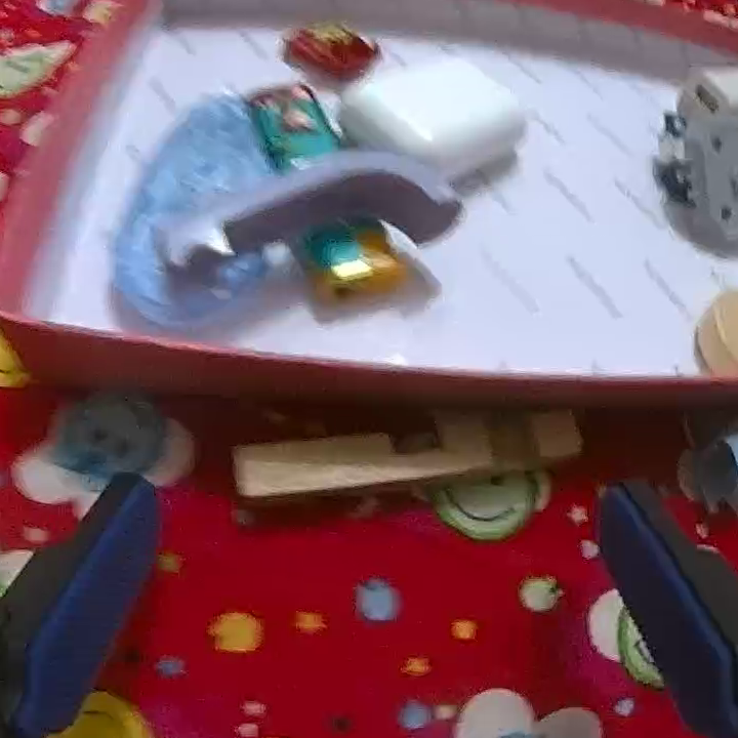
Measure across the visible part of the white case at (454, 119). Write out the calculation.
True size ≈ 5.5 cm
Edges: (354, 81), (520, 145)
Size in the image = √((520 - 354)² + (145 - 81)²) = 178 px
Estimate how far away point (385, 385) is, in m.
0.125
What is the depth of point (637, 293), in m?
0.174
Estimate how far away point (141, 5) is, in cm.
19.6
